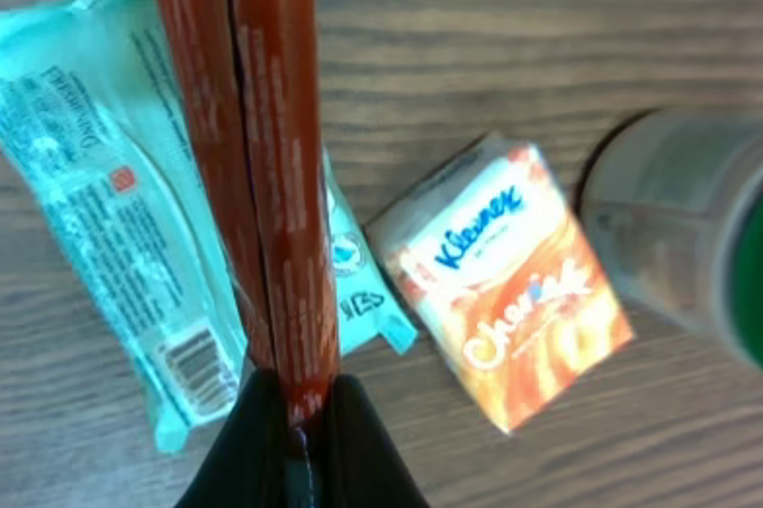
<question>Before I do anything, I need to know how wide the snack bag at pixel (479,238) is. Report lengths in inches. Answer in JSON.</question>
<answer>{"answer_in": 2.0}</answer>
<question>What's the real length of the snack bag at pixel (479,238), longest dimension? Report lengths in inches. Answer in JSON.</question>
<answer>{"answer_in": 3.0}</answer>
